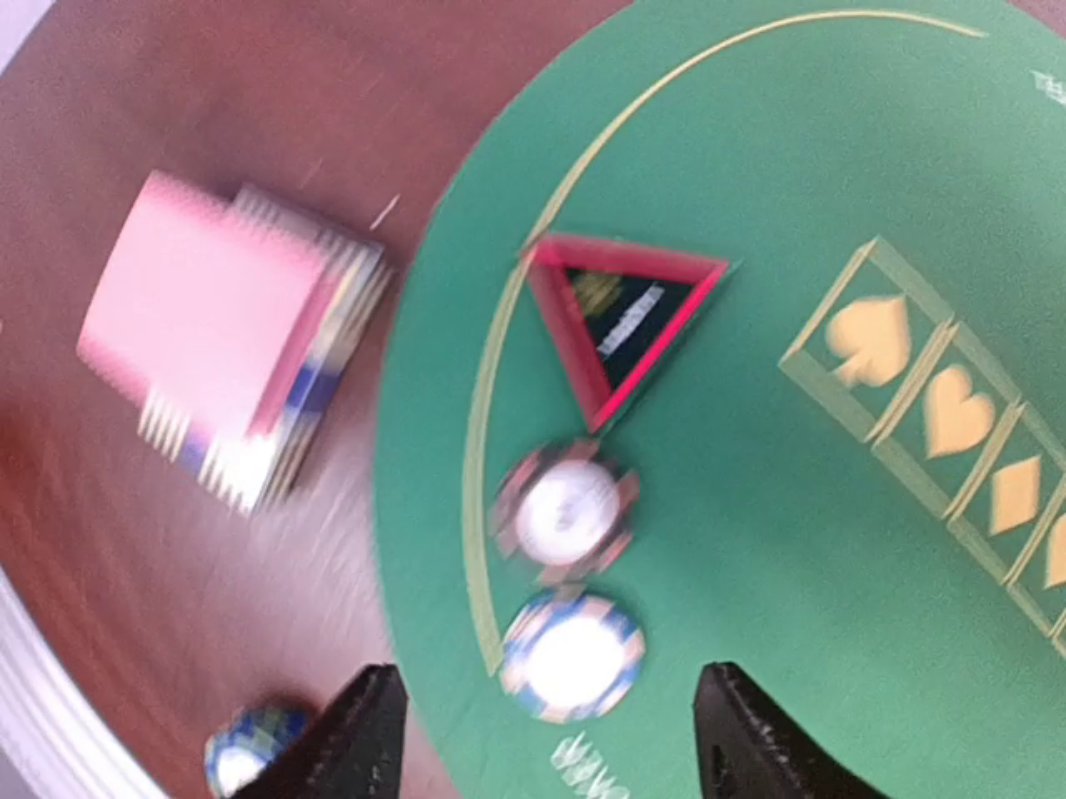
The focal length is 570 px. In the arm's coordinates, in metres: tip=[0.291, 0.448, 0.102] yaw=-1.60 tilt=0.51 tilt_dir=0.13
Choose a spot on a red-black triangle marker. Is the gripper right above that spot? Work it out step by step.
Red-black triangle marker: pixel (617, 300)
Going straight down, the gripper lands at: (573, 588)
Gap right in the picture ≈ 0.015 m
Gap up in the picture ≈ 0.089 m
Picture right, in the arm's axes = (cos(yaw), sin(yaw)) = (cos(-1.60), sin(-1.60)) = (-0.029, -1.000)
Picture up, in the arm's axes = (-sin(yaw), cos(yaw)) = (1.000, -0.029)
Move = gap right × picture right + gap up × picture up = 0.015 × (-0.029, -1.000) + 0.089 × (1.000, -0.029) = (0.089, -0.018) m
Goal = tip + move = (0.291, 0.448) + (0.089, -0.018) = (0.380, 0.430) m
Distance to move = √(0.089² + (-0.018)²) = 0.091 m
Lined up (within 0.02 m)? 0.091 ≥ 0.02, so no
